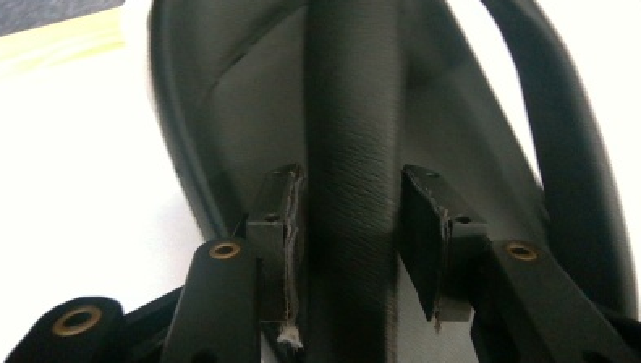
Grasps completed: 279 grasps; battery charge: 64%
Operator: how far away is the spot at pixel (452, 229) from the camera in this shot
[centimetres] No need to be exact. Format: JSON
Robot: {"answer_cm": 7}
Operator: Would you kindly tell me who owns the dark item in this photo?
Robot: I'm sorry, but the photo doesn't show who owns it, so I can't tell.
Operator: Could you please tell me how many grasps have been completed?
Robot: 279 grasps
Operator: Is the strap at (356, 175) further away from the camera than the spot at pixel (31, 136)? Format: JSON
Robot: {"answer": false}
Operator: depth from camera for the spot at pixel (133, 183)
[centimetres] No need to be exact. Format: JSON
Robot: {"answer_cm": 29}
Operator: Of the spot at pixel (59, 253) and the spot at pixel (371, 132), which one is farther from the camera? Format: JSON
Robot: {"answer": "spot at pixel (59, 253)"}
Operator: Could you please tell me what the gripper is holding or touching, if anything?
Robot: A thick, dark strap-like band
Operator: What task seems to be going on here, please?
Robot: The gripper seems to be grasping a dark item, perhaps to pick it up or move it.
